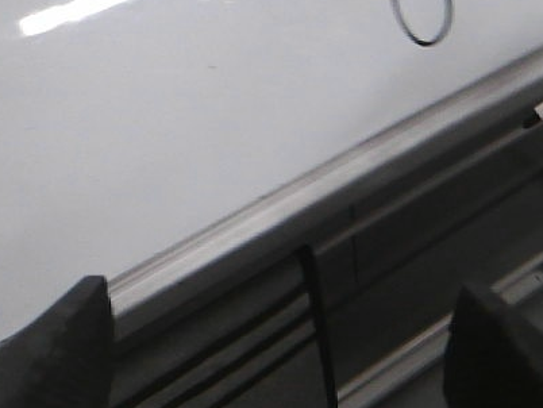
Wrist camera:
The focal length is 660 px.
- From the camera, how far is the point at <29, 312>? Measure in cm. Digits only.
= 32.0
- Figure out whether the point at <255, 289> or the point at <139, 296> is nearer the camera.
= point at <139, 296>
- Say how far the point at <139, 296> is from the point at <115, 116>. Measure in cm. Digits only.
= 8.9
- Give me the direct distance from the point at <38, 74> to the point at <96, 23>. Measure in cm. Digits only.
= 3.5
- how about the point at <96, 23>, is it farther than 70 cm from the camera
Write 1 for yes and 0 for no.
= 0
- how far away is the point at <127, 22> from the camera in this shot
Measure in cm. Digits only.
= 30.6
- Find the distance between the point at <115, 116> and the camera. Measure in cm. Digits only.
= 31.3
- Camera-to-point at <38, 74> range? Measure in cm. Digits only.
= 29.7
